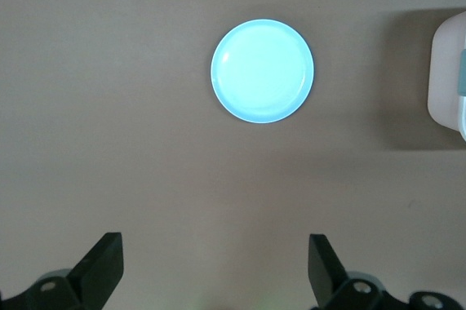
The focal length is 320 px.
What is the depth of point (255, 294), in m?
0.68
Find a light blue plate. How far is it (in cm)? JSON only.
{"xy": [262, 65], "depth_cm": 58.2}
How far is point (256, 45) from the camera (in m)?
0.58
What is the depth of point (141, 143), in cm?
62.6
